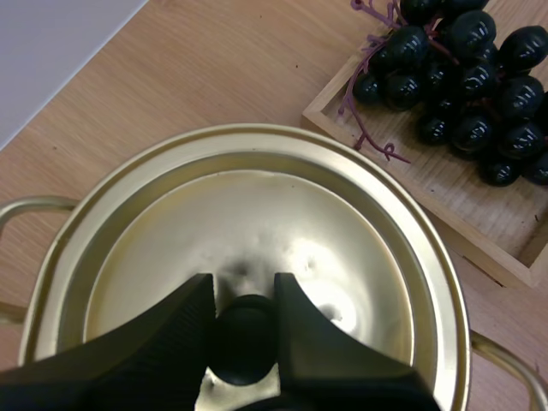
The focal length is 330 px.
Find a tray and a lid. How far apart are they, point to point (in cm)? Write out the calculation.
Tray: pixel (495, 226), depth ≈ 20.1 cm
Lid: pixel (241, 203), depth ≈ 14.2 cm
Offset across the image ≈ 14.8 cm
Depth offset = 20.1 − 14.2 = 5.9 cm
Total distance = √(offset across the image² + depth offset²) = √(14.8² + 5.9²) = 15.9 cm
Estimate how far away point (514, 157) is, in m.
0.172
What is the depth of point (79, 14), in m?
0.235
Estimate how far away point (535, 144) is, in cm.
16.8
